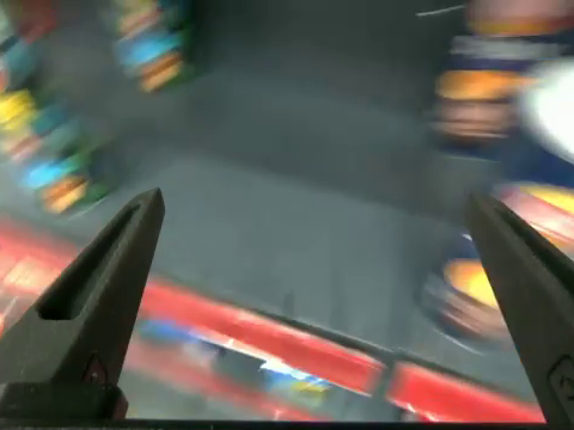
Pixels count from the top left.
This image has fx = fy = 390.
| lens-to-surface at (462, 329) distance | 29.3 centimeters |
| larger camera distance the surface at (43, 34) or the surface at (435, 342) | The surface at (43, 34) |
| the surface at (347, 94) depth from viewpoint | 46.7 centimeters |
| farther of the surface at (107, 361) and the surface at (243, 283) | The surface at (243, 283) |
| range to the surface at (370, 57) | 42.4 centimeters |
| the surface at (347, 94) → the surface at (435, 342) length | 29.8 centimeters |
